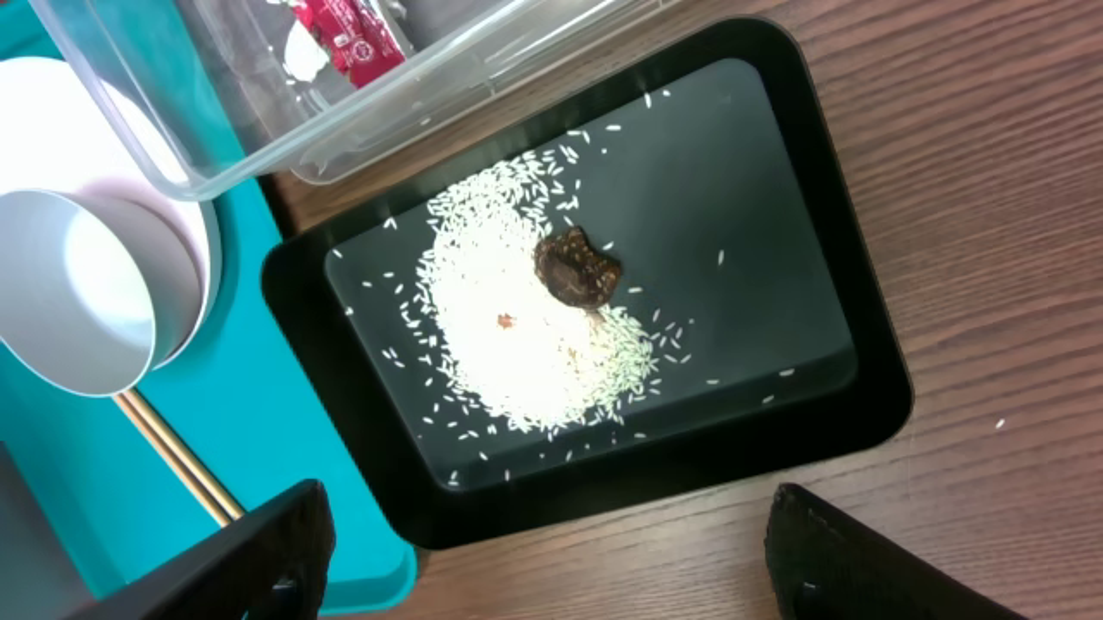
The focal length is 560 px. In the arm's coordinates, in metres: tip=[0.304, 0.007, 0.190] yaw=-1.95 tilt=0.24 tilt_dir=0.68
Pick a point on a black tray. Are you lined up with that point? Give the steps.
Black tray: pixel (714, 179)
Going straight down, the gripper lands at: (632, 260)
Error right in the image ≈ 0.036 m
Error up in the image ≈ 0.039 m
Image right, in the arm's axes = (cos(yaw), sin(yaw)) = (cos(-1.95), sin(-1.95)) = (-0.370, -0.929)
Image up, in the arm's axes = (-sin(yaw), cos(yaw)) = (0.929, -0.370)
Move = error right × image right + error up × image up = 0.036 × (-0.370, -0.929) + 0.039 × (0.929, -0.370) = (0.023, -0.048) m
Target = tip + move = (0.304, 0.007) + (0.023, -0.048) = (0.327, -0.041) m
Length of the move = √(0.023² + (-0.048)²) = 0.053 m
Lined up (within 0.02 m)? 0.053 ≥ 0.02, so no
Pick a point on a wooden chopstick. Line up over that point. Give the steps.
Wooden chopstick: pixel (204, 498)
Going straight down, the gripper lands at: (632, 260)
Error right in the image ≈ -0.289 m
Error up in the image ≈ -0.186 m
Image right, in the arm's axes = (cos(yaw), sin(yaw)) = (cos(-1.95), sin(-1.95)) = (-0.370, -0.929)
Image up, in the arm's axes = (-sin(yaw), cos(yaw)) = (0.929, -0.370)
Move = error right × image right + error up × image up = -0.289 × (-0.370, -0.929) + (-0.186) × (0.929, -0.370) = (-0.066, 0.337) m
Target = tip + move = (0.304, 0.007) + (-0.066, 0.337) = (0.238, 0.344) m
Length of the move = √((-0.066)² + 0.337²) = 0.343 m
Lined up before moving (within 0.02 m)? 0.343 ≥ 0.02, so no
